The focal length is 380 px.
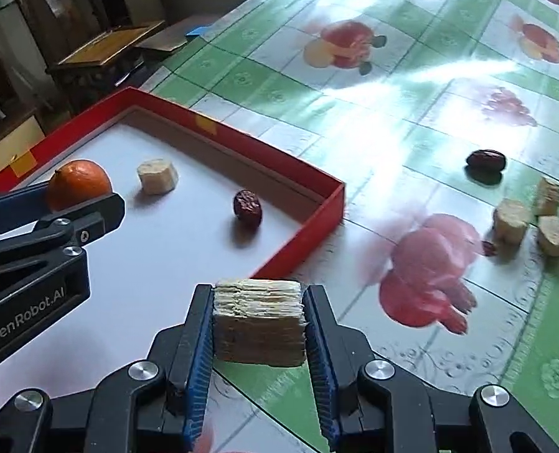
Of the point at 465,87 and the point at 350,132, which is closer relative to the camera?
the point at 350,132

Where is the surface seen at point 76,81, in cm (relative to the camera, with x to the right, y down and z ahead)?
(-87.2, -61.8, 140.2)

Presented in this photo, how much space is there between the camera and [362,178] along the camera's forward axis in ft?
0.902

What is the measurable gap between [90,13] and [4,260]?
1894 millimetres

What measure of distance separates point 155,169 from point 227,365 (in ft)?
0.503

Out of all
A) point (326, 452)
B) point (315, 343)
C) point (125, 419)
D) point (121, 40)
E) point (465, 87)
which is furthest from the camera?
point (121, 40)

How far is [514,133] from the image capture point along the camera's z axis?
0.284 meters

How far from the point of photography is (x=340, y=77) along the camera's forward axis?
1.203 feet

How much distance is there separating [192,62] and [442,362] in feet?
1.266

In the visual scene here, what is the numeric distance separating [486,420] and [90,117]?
0.386 m

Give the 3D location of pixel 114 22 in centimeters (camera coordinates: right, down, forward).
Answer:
(-82.2, -102.6, 160.2)

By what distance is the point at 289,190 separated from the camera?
0.269 meters

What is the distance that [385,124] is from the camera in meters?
0.314

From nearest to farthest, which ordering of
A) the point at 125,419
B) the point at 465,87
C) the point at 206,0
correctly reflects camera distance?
the point at 125,419 → the point at 465,87 → the point at 206,0

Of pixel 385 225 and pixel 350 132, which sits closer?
pixel 385 225

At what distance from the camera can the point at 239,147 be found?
0.934 feet

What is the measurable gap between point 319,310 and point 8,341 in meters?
0.090

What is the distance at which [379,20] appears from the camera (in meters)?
0.392

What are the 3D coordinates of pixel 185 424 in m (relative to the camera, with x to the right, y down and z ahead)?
(-0.018, 0.041, 0.070)

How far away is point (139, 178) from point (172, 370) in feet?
0.802

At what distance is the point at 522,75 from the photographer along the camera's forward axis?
1.130 feet

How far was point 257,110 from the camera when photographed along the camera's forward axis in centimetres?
35.3

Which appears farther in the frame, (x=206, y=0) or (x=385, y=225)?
(x=206, y=0)
